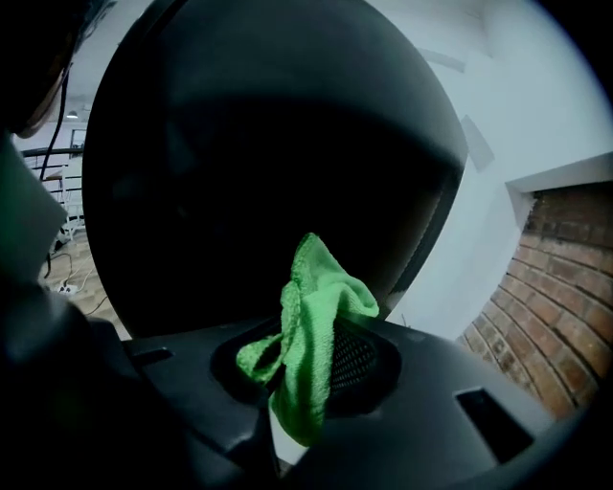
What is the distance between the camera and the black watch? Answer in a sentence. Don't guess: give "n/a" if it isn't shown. n/a
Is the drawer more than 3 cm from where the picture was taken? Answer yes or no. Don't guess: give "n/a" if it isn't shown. n/a
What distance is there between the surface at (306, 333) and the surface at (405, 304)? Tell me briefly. 62.4 cm
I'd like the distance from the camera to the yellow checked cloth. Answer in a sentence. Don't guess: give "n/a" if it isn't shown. n/a
